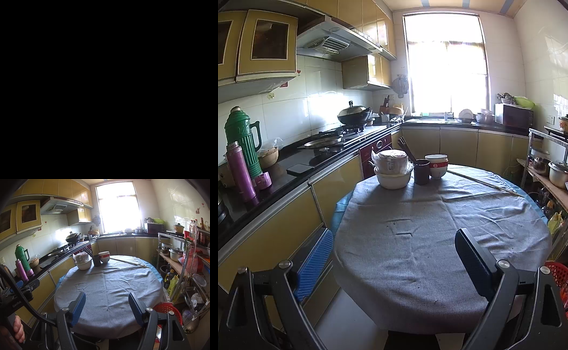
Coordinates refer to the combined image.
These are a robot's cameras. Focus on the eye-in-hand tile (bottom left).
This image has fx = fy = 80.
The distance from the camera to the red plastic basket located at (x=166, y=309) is 35 cm.
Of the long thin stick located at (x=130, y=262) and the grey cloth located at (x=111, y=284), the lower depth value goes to the grey cloth.
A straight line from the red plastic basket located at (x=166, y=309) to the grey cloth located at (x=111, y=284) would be 41 cm long.
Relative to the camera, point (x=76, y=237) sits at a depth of 132 cm.
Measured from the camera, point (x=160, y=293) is 38 cm away.
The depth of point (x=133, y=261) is 80 cm.
